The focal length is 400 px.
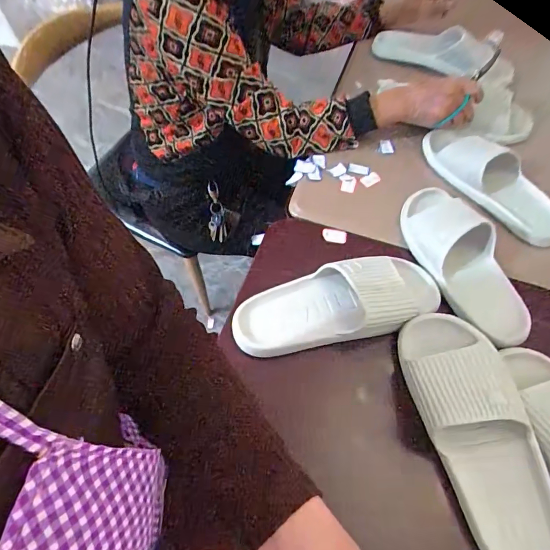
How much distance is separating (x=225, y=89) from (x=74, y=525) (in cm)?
61.5

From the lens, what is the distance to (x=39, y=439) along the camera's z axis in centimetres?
15.6

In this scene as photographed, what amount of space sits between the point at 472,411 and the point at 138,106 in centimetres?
77.6

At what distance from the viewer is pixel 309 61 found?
1760 millimetres

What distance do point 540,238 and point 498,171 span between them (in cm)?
12.4

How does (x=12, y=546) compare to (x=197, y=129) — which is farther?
(x=197, y=129)

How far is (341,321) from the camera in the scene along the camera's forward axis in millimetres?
522

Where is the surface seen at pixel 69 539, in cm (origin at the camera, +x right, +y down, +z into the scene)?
(-8.8, 11.3, 17.0)

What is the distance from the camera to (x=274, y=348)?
20.00 inches

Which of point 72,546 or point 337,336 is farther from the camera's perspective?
point 337,336

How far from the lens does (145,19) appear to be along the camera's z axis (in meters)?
0.63

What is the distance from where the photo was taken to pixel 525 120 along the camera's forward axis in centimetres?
69.2

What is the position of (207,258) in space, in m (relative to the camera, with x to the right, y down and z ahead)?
(-0.258, -0.064, 1.515)

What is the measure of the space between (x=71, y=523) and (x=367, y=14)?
1.04 metres

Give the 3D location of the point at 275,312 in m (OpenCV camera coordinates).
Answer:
(0.001, 0.050, 0.530)

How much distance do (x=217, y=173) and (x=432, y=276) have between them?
0.50 m

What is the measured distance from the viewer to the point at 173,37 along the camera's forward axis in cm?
61.2

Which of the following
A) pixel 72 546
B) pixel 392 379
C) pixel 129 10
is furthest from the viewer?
pixel 129 10

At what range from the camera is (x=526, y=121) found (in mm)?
692

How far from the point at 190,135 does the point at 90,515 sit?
2.439 ft

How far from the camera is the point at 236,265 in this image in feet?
4.95

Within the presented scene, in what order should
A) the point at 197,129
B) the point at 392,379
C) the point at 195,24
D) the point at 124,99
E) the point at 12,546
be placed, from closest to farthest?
1. the point at 12,546
2. the point at 392,379
3. the point at 195,24
4. the point at 197,129
5. the point at 124,99

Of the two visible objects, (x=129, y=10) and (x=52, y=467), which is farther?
(x=129, y=10)
